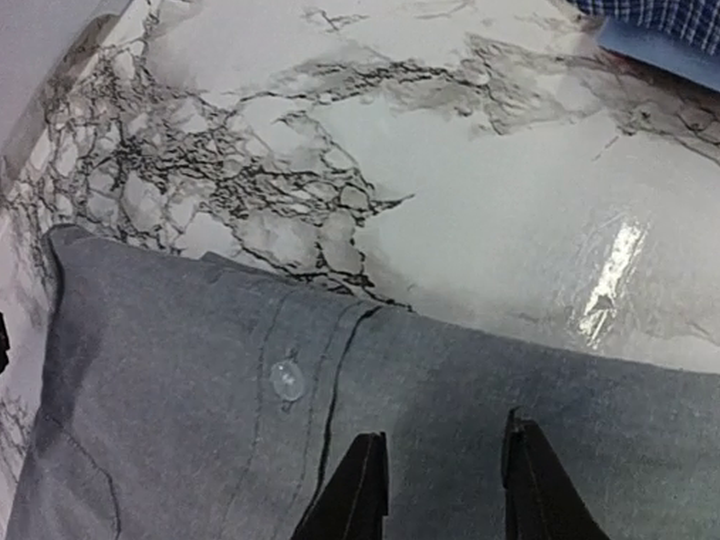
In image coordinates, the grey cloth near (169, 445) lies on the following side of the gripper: left.
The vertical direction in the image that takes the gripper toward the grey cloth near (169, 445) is down.
